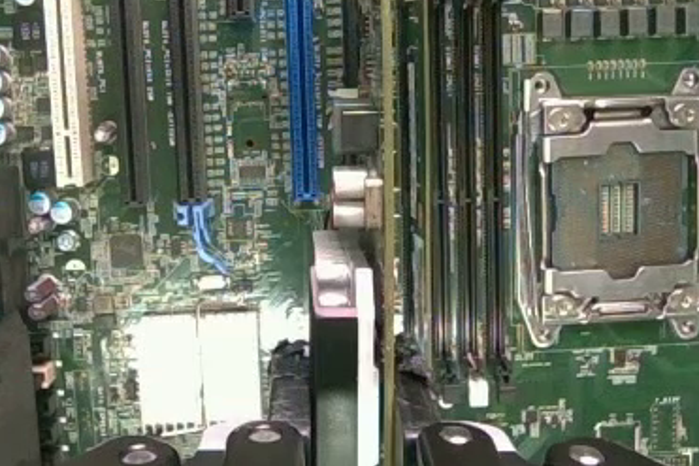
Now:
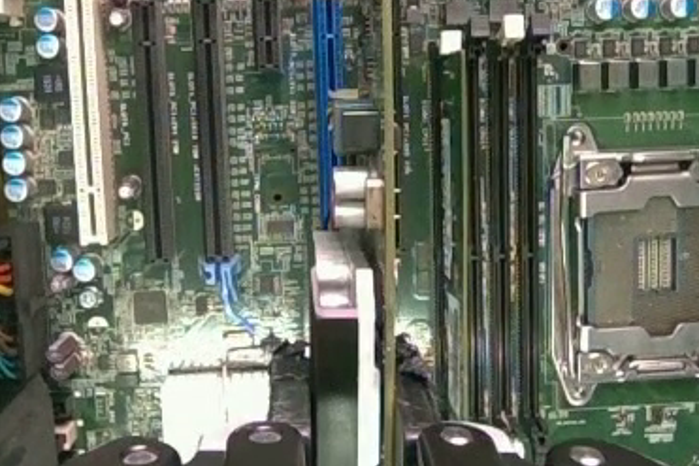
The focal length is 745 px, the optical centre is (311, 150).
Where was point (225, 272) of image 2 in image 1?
[197, 214]
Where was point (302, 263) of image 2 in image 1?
[274, 209]
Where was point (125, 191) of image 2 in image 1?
[100, 136]
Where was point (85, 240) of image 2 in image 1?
[62, 182]
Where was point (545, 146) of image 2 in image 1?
[510, 93]
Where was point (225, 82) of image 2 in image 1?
[197, 30]
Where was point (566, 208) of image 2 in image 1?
[530, 154]
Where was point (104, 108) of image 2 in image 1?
[80, 55]
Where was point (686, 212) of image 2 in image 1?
[647, 158]
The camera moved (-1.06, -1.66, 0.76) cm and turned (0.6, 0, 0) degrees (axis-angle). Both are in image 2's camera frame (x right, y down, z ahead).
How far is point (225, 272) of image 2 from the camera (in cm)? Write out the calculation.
Same point in image 1: (197, 214)
Lens distortion: small
With the camera's turn undone = (197, 214) rotated by (-0.6, 0, 0) degrees = (197, 222)
Disparity in y = 222 - 272 = -50 px
Pixels from centre = 222 - 150 = 72 px
Depth = (focal length * move down - pixels from centre * move ahead) / disparity = (745 * (-1.66) - 72 * 0.76) / (-50) = (-1236.7 - 54.72) / (-50) = -1291.42 / (-50) = 25.8 cm
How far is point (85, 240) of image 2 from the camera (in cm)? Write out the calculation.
Same point in image 1: (62, 182)
Lens distortion: small
With the camera's turn undone = (62, 182) rotated by (-0.6, 0, 0) degrees = (62, 190)
Disparity in y = 190 - 240 = -50 px
Pixels from centre = 190 - 150 = 40 px
Depth = (focal length * move down - pixels from centre * move ahead) / disparity = (745 * (-1.66) - 40 * 0.76) / (-50) = (-1236.7 - 30.4) / (-50) = -1267.1 / (-50) = 25.3 cm
